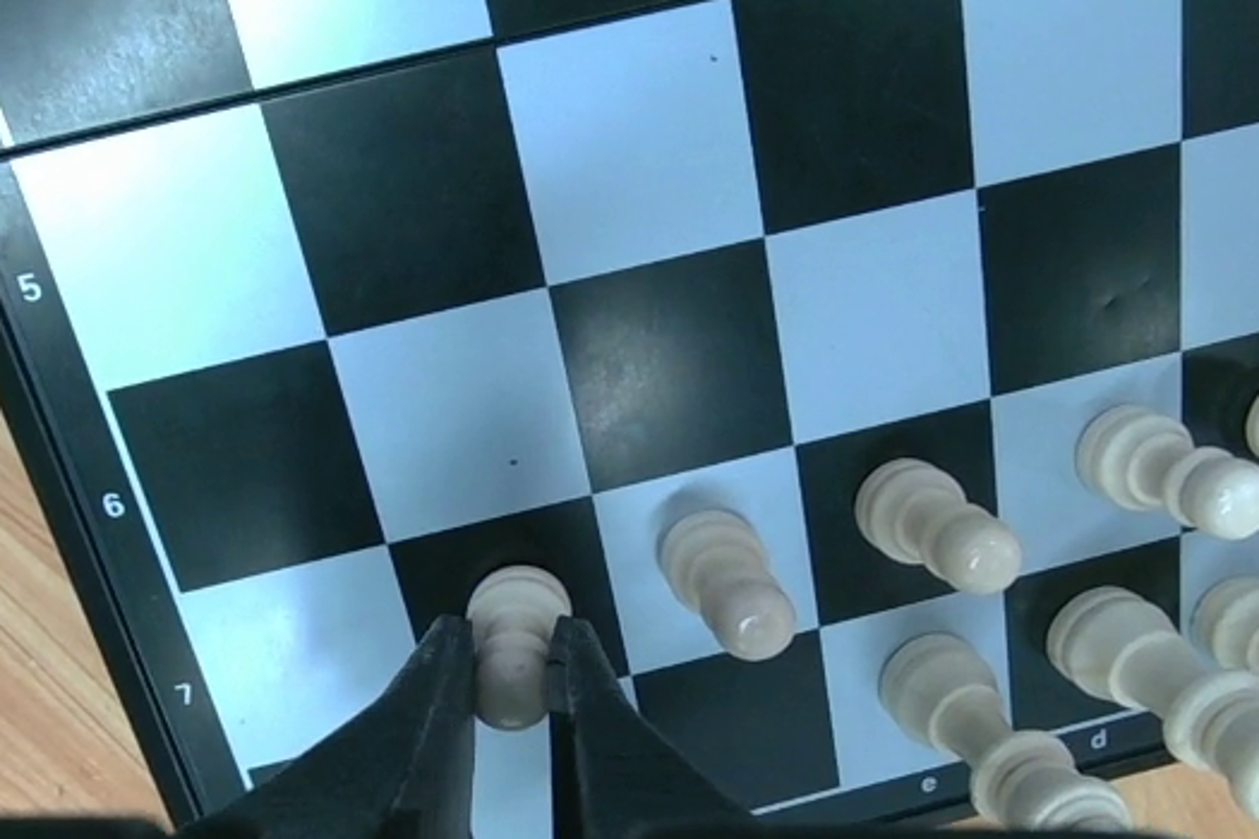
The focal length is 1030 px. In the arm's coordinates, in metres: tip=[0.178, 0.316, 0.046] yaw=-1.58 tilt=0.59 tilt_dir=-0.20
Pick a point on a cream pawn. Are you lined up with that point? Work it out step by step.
Cream pawn: at (516, 619)
Where the gripper would land: (511, 614)
Offset right in the picture ≈ 0.000 m
Offset up in the picture ≈ 0.005 m
Picture right, in the arm's axes = (cos(yaw), sin(yaw)) = (cos(-1.58), sin(-1.58)) = (-0.009, -1.000)
Picture up, in the arm's axes = (-sin(yaw), cos(yaw)) = (1.000, -0.009)
Move = offset right × picture right + offset up × picture up = 0.000 × (-0.009, -1.000) + 0.005 × (1.000, -0.009) = (0.005, 0.000) m
New position = tip + move = (0.178, 0.316) + (0.005, 0.000) = (0.183, 0.316) m
Length of the move = √(0.005² + 0.000²) = 0.005 m
Lined up (within 0.02 m)? 0.005 < 0.02, so yes
